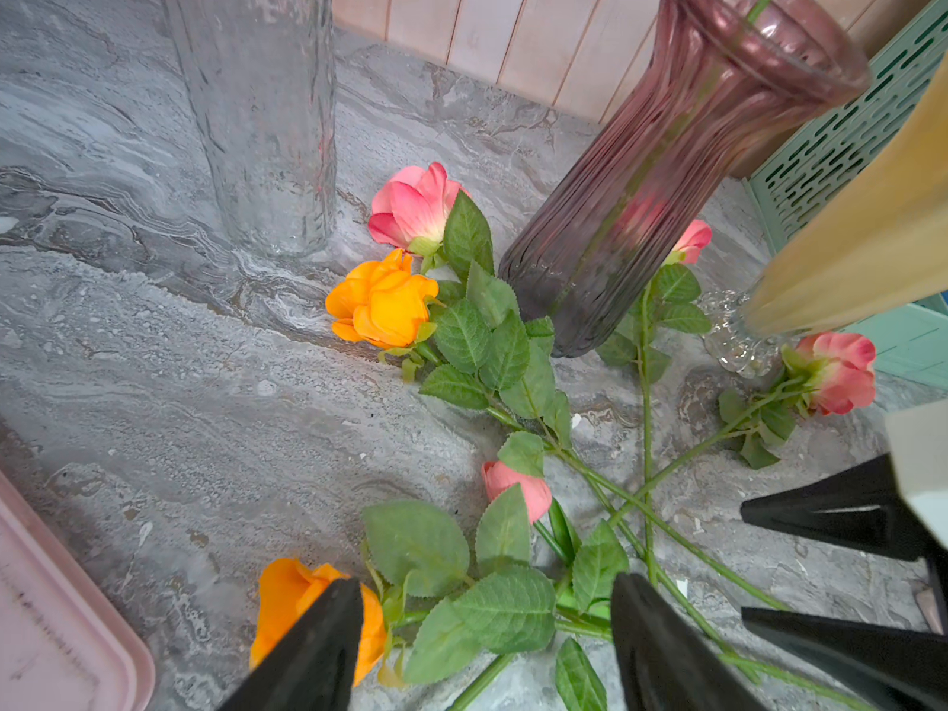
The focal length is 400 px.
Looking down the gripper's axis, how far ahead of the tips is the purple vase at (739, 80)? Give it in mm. 117
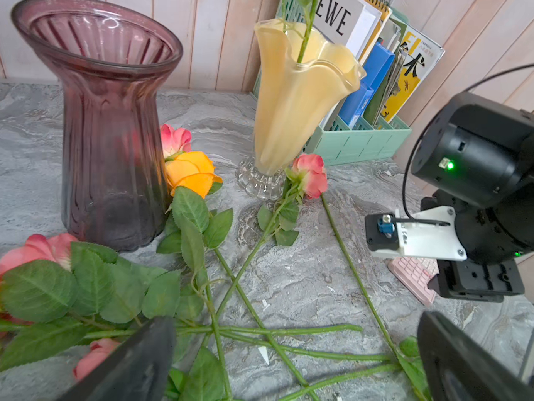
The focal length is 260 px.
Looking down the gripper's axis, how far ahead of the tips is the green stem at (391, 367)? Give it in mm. 123
